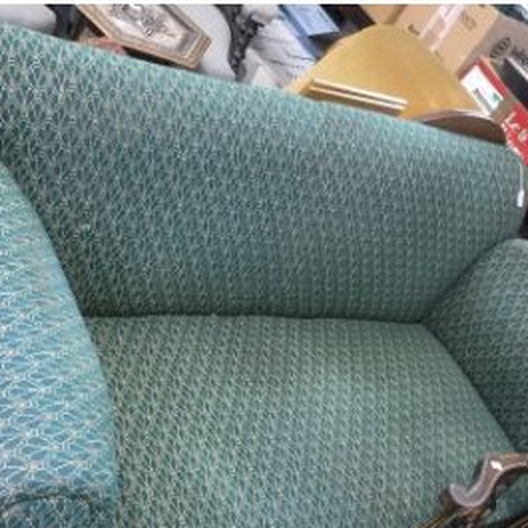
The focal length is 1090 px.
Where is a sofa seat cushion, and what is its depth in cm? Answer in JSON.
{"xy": [273, 449], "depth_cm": 230.7}
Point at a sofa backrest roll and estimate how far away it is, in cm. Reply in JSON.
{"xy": [210, 176], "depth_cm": 232.4}
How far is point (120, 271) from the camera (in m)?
2.342
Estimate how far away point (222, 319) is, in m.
2.553
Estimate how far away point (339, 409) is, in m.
2.476
